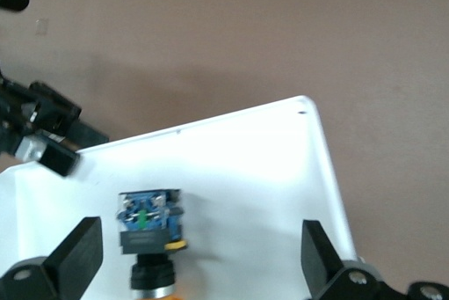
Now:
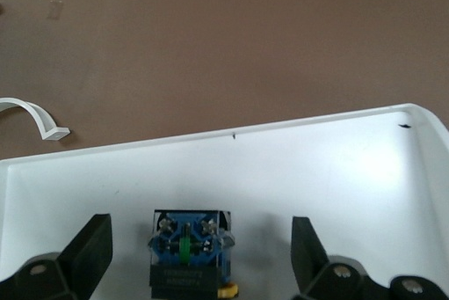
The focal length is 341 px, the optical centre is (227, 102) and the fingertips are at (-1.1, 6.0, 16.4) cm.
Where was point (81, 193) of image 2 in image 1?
[71, 187]
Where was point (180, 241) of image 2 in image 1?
[138, 213]
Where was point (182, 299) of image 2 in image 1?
[143, 252]
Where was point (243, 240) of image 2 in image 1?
[191, 209]
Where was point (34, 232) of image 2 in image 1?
[42, 221]
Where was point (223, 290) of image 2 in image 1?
[172, 244]
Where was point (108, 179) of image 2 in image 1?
[89, 175]
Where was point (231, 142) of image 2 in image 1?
[176, 137]
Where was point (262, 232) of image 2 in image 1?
[204, 202]
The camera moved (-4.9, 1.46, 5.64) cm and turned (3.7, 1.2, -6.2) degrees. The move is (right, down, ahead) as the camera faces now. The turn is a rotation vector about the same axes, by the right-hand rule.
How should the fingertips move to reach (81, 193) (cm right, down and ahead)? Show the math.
Same point in image 1: (71, 187)
Lens distortion: small
Without the rotation = (71, 187) rotated by (-3.7, -1.2, 6.2) degrees = (50, 193)
Parallax in x = 50 - 81 = -31 px
Pixels from centre = 50 - 227 = -177 px
Depth = (focal length * move right - pixels from centre * move ahead) / parallax = (341 * (-4.9) - (-177) * 5.64) / (-31) = (-1670.9 - (-998.28)) / (-31) = -672.62 / (-31) = 21.7 cm
Right of the camera: about -9.4 cm
Down from the camera: about 5.9 cm
From the fingertips = (right, down, depth) - fingertips = (-9.4, 5.9, 21.7) - (-1.1, 6.0, 16.4) = (-8.3, -0.1, 5.3) cm
Is that point where the fingertips would close? no
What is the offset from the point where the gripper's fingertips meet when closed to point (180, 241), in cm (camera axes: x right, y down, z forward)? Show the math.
Same point in image 1: (138, 213)
Lens distortion: small
Without the rotation = (138, 213) rotated by (-3.7, -1.2, 6.2) degrees = (115, 228)
Parallax in x = 115 - 180 = -65 px
Pixels from centre = 115 - 227 = -112 px
Depth = (focal length * move right - pixels from centre * move ahead) / parallax = (341 * (-4.9) - (-112) * 5.64) / (-65) = (-1670.9 - (-631.68)) / (-65) = -1039.22 / (-65) = 16.0 cm
Right of the camera = (x - centre x) * depth / focal length = (180 - 227) * 16.0 / 341 = -2.2 cm
Down from the camera = (y - centre y) * depth / focal length = (241 - 102) * 16.0 / 341 = 6.5 cm
From the fingertips = (right, down, depth) - fingertips = (-2.2, 6.5, 16.0) - (-1.1, 6.0, 16.4) = (-1.1, 0.5, -0.4) cm
Is that point where the fingertips would close? yes
